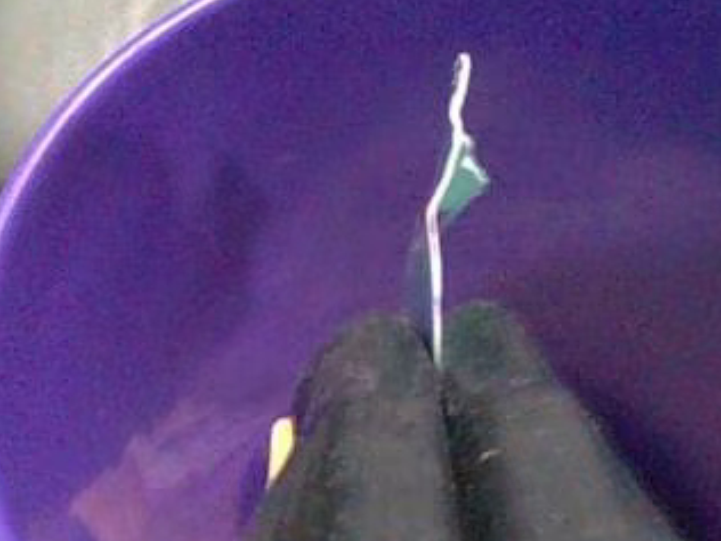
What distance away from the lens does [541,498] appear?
0.063 meters

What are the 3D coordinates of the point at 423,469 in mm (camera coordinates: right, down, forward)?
(4, 14, 66)

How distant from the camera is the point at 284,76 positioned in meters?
0.308

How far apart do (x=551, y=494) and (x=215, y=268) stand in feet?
0.902

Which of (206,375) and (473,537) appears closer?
(473,537)

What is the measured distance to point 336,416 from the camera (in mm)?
72

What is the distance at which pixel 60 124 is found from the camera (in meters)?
0.250

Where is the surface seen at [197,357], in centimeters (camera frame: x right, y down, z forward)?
(-5.9, 3.1, 33.5)

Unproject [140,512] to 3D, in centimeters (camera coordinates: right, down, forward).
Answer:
(-7.0, 7.6, 29.1)

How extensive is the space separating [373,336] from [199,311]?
0.827 feet

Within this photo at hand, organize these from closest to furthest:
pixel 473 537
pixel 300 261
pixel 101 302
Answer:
pixel 473 537
pixel 101 302
pixel 300 261

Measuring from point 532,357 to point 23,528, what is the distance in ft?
0.502

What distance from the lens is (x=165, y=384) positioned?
0.319 metres

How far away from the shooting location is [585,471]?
0.066m

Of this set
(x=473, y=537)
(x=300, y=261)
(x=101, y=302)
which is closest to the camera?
(x=473, y=537)

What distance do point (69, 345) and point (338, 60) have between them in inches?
5.08

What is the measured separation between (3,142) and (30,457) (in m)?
0.360

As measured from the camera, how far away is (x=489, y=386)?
75 millimetres

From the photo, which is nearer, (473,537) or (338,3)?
(473,537)

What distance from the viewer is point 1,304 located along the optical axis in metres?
0.229

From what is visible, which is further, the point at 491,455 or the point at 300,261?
the point at 300,261

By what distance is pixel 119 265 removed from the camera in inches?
11.29

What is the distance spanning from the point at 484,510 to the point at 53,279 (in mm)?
213
